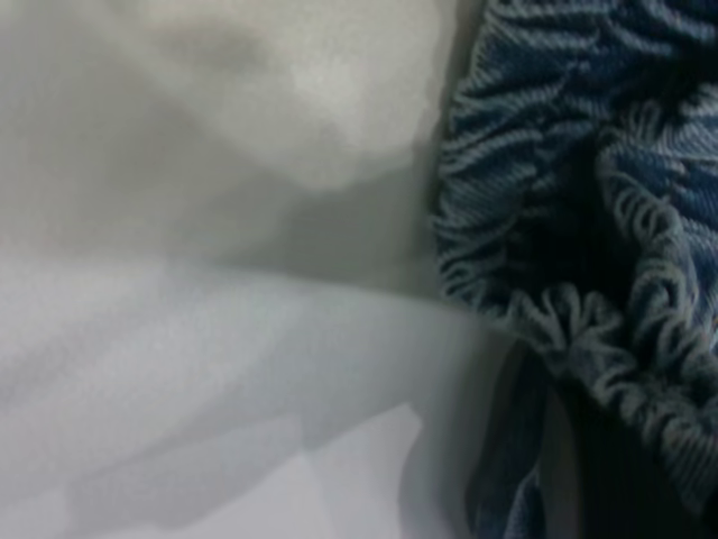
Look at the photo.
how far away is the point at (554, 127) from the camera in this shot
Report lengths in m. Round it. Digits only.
0.13
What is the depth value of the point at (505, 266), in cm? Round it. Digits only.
14
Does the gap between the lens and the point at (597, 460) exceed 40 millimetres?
yes
